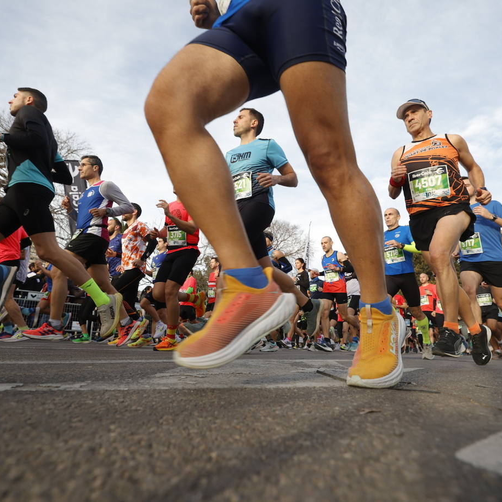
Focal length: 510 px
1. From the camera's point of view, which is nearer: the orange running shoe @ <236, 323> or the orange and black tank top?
the orange running shoe
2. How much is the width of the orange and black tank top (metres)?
approx. 0.41 m
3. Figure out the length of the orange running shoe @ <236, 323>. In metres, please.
approx. 0.31 m
